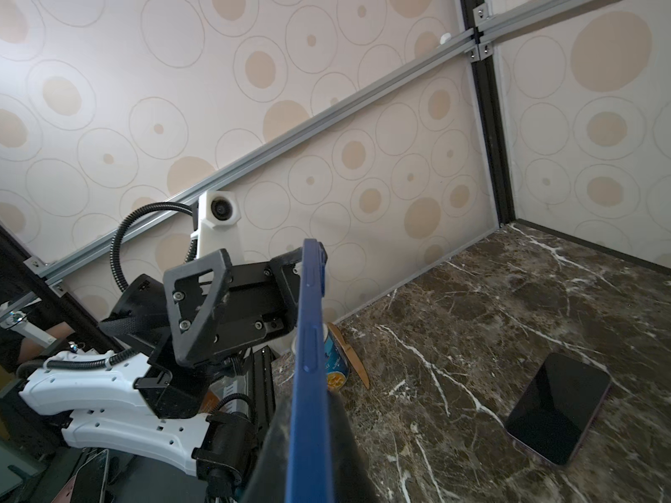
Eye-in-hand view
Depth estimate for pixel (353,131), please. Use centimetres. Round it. The depth is 63 cm.
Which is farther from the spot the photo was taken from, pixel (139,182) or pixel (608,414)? Pixel (139,182) is the farther one.
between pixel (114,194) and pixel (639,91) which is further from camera Pixel (114,194) is the farther one.
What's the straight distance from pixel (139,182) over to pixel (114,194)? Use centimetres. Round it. They're about 5 cm apart.
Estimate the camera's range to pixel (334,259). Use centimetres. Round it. Roughly 72 cm.
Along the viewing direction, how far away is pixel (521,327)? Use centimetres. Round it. Looks like 52 cm.
